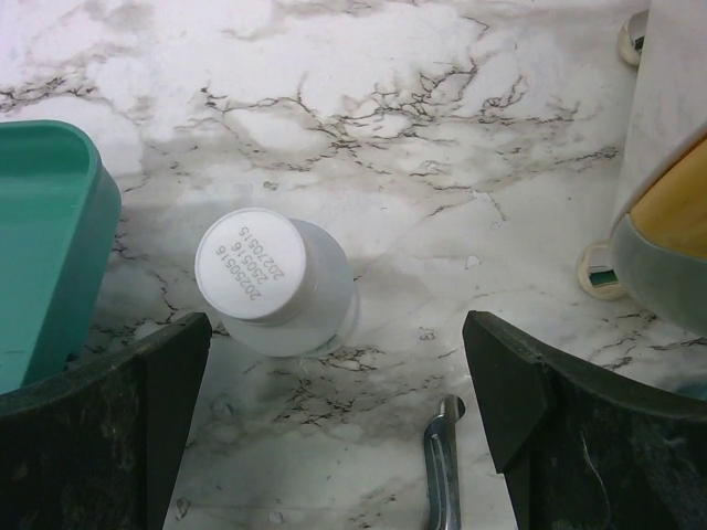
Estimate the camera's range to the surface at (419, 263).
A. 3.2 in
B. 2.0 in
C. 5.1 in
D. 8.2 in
D

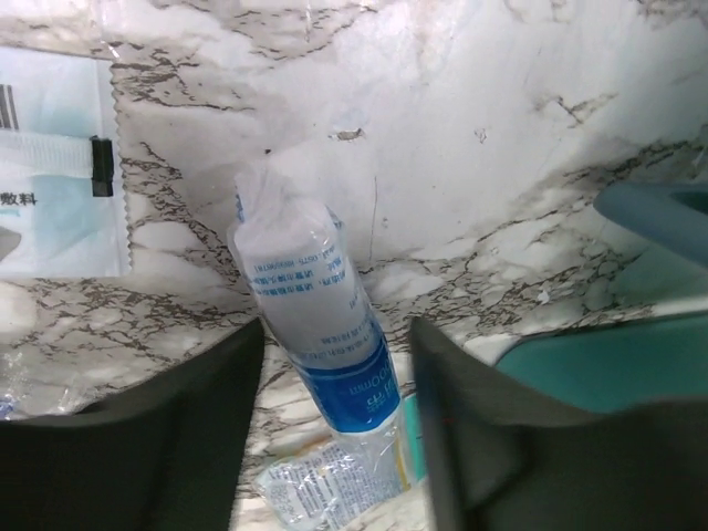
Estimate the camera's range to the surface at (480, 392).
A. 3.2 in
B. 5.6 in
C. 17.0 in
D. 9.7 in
A

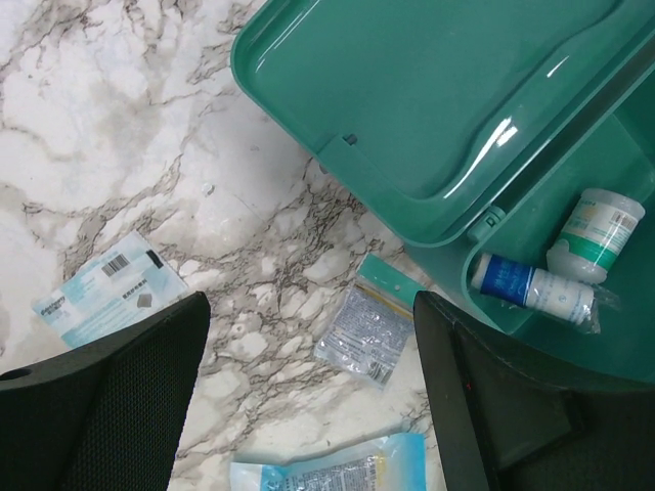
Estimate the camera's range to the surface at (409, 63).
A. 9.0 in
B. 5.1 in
A

